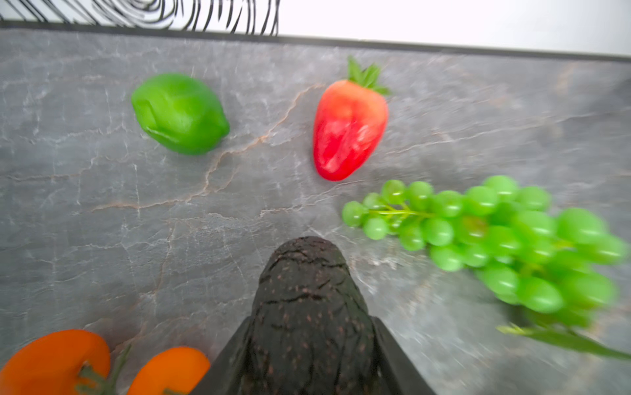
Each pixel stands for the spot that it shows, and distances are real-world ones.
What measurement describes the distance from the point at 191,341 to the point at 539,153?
0.352 meters

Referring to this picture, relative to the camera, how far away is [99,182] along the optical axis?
0.172 m

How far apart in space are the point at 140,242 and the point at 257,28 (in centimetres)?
26.1

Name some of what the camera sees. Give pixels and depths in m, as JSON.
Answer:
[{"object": "avocado", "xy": [306, 291], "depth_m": 0.076}]

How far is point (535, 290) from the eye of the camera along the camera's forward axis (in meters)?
0.133

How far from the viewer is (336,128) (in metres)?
0.166

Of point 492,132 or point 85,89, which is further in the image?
point 492,132

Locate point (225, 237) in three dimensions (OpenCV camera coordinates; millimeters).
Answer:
(-67, 26, 168)

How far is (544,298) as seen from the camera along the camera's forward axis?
0.432 feet

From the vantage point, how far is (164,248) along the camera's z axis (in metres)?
0.161

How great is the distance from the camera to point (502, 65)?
27.3cm

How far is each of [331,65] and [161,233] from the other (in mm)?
224

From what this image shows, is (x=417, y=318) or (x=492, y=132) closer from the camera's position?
(x=417, y=318)

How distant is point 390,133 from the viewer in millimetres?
218

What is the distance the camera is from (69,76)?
0.202 metres

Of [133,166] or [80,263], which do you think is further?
[133,166]

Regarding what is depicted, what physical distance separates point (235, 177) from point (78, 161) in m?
0.123

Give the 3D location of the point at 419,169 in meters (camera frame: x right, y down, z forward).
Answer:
(0.100, -0.028, 0.207)
